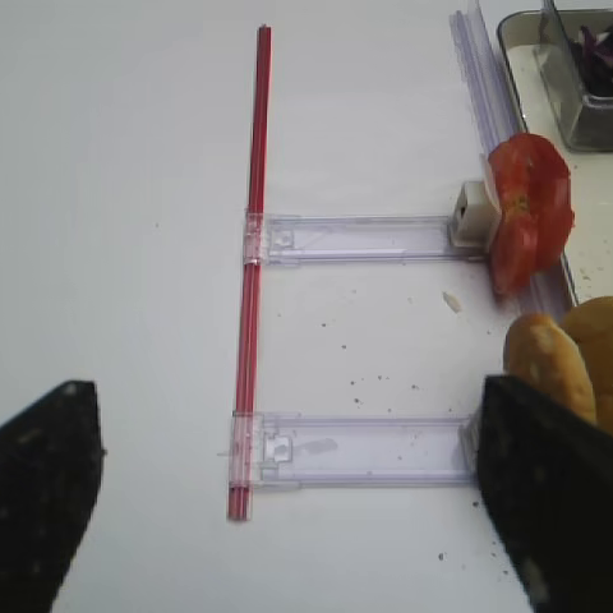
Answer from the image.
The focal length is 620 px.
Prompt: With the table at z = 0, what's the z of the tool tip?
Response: 8.3 inches.

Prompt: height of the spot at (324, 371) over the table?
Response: 0.0 inches.

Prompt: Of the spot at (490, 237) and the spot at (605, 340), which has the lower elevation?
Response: The spot at (490, 237).

